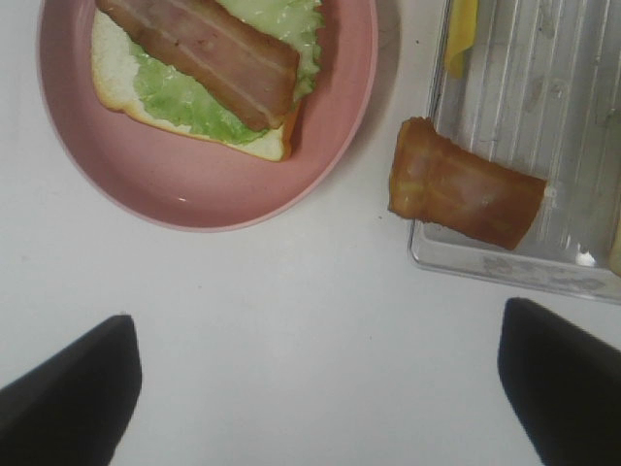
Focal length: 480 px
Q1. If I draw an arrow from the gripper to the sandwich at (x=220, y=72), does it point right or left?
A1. left

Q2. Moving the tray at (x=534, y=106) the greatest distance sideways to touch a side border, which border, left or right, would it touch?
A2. left

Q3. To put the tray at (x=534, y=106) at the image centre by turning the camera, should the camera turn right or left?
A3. right

